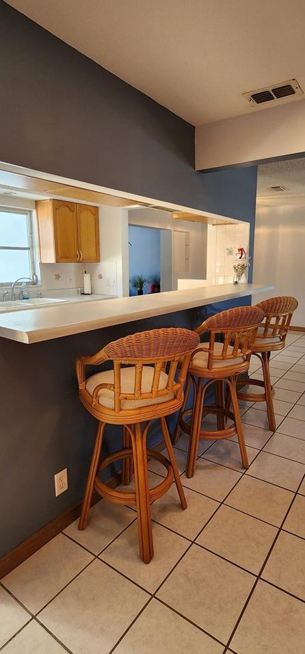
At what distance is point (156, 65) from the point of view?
5.89 ft

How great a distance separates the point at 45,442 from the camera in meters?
1.69

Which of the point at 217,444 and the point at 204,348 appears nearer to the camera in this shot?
the point at 204,348

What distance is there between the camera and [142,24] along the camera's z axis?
1.46 meters

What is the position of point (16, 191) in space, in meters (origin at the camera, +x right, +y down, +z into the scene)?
(-1.45, -1.45, 3.72)

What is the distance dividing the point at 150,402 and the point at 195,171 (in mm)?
1952

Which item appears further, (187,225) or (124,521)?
(187,225)

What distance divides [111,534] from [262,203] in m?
6.33

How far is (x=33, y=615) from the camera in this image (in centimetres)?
139

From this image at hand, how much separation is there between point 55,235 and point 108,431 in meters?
2.94

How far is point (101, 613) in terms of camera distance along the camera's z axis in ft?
4.55

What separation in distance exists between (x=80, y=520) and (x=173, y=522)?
0.48 metres

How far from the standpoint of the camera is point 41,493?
170cm

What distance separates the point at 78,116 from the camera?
1.69m

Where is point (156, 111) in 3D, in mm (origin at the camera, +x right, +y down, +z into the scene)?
(26, -1398, 2229)

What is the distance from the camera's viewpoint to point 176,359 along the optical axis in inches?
59.0

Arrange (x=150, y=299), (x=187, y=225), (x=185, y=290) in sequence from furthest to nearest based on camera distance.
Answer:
(x=187, y=225) > (x=185, y=290) > (x=150, y=299)

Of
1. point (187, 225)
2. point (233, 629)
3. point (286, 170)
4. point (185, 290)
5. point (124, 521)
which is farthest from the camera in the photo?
point (187, 225)

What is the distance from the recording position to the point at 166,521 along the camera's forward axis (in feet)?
6.06

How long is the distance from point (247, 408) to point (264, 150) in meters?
2.21

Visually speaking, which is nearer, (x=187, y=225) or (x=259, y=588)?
(x=259, y=588)

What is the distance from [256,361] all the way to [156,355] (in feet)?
11.8

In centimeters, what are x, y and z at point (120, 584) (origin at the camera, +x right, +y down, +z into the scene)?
(-13, 109, 150)
